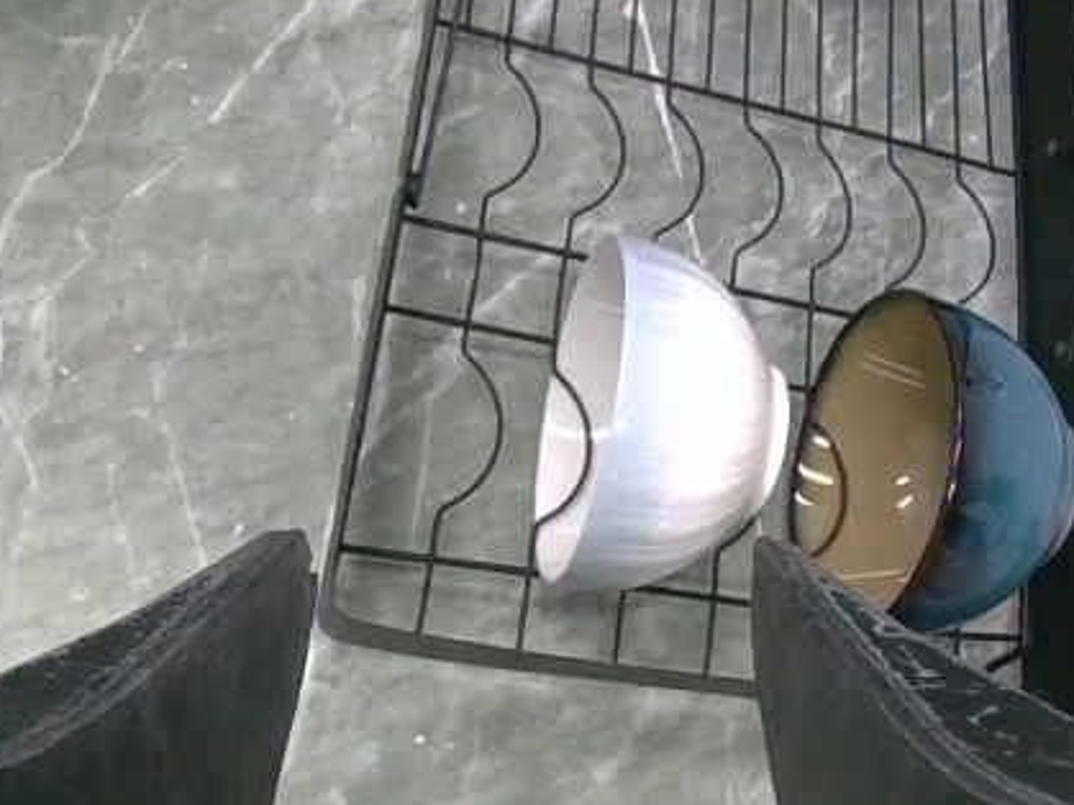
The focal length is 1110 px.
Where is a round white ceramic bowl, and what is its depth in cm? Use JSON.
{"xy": [654, 480], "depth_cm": 32.1}
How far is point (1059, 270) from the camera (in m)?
0.463
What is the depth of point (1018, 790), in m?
0.067
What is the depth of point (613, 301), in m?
0.394
